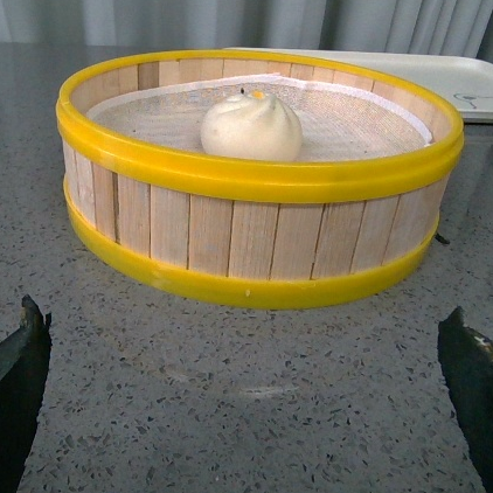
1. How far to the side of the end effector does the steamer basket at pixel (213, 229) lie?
left by 0.3 cm
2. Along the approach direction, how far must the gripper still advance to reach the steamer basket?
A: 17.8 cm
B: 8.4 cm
B
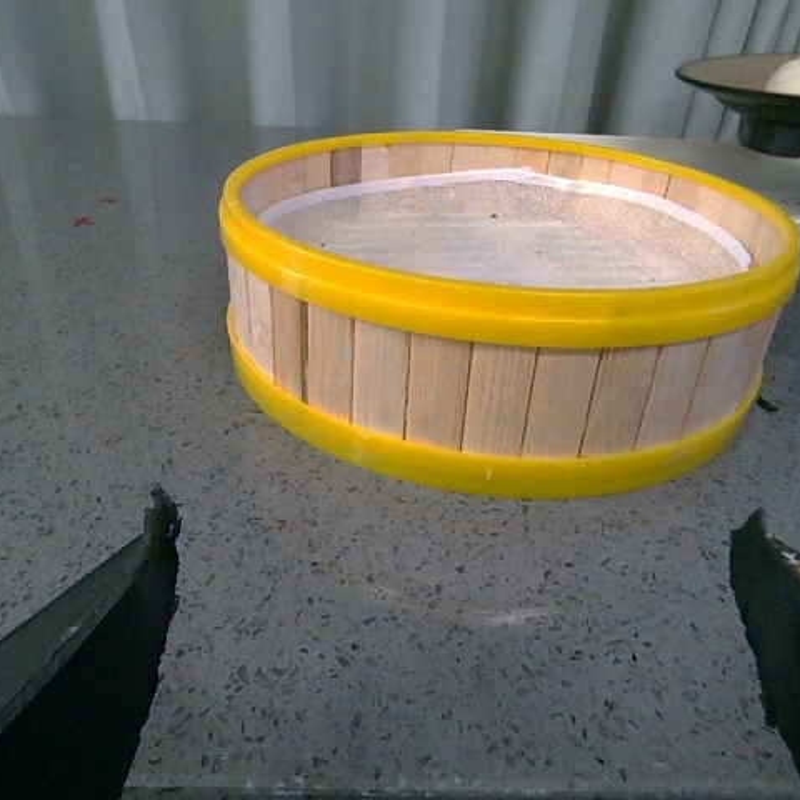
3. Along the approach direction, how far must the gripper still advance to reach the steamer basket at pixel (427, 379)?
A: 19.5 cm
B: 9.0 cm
B
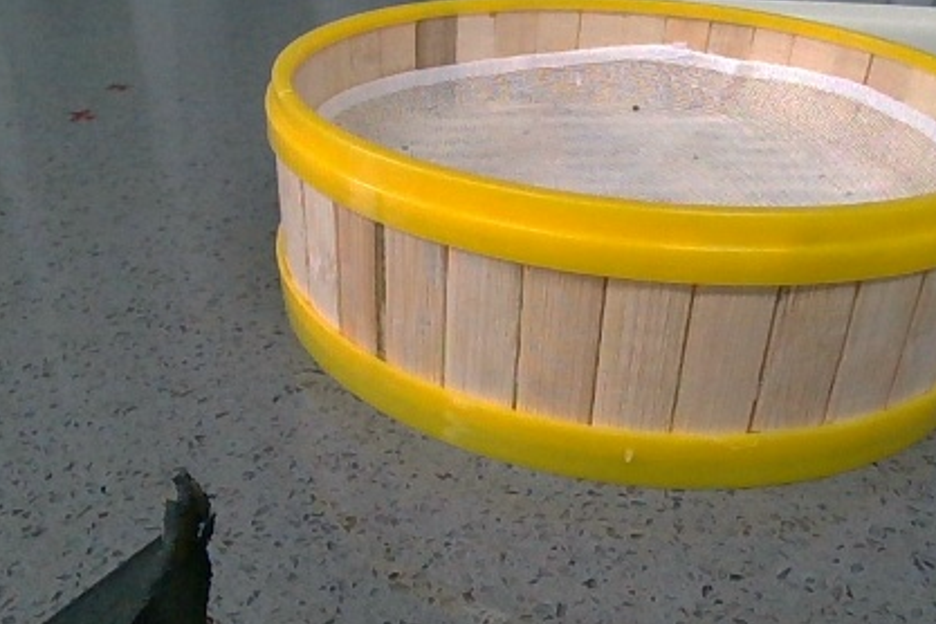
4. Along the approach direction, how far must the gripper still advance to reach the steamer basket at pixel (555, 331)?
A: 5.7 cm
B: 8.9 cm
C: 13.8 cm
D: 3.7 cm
B
